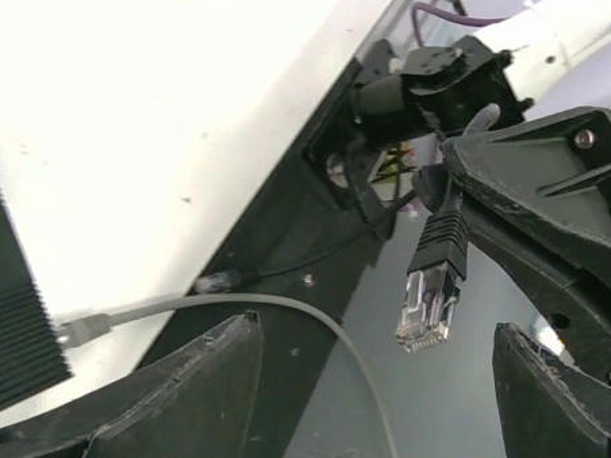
Distance from the point at (212,392) to the point at (319,350) in millimeters?
Answer: About 360 mm.
Looking at this photo, what's the depth of the point at (383,18) in millimeters?
Answer: About 623 mm.
Compute the depth of the point at (126,185) in camera coordinates. Answer in millimeters.
Answer: About 374 mm.
Estimate how far the point at (334,27) lies from the point at (7,269) in the physical scene. Answer in millimeters.
Answer: About 374 mm.
From where this photo was taken, how far away is the point at (334,27) in millimeters?
Answer: About 557 mm.
camera to the point at (389,370) distance pls
Answer in millimeters.
Answer: About 536 mm.
How far do you reckon the point at (126,185) is from the point at (383,18) in millimeters?
Answer: About 369 mm.
I'm checking: the point at (319,350) further than 200 mm from the camera?
Answer: Yes.
